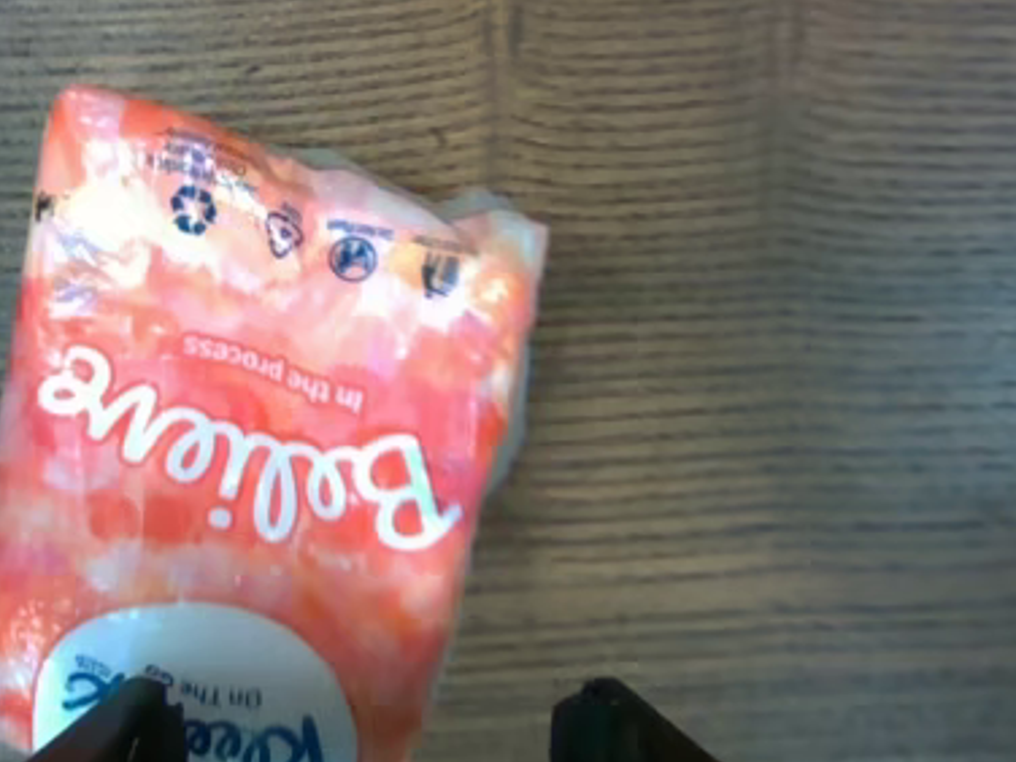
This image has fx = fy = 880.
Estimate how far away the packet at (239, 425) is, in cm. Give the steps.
True span ≈ 5.8 cm
Opposite edges: (168, 687), (313, 158)
Span in the image = √((313 − 168)² + (687 − 158)²) = 549 px
Depth = focal length × true span ÷ span in the image = 880 × 5.8 ÷ 549 = 9.3 cm
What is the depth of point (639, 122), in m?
0.114
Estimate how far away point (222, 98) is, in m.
0.112
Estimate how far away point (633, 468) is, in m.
0.121
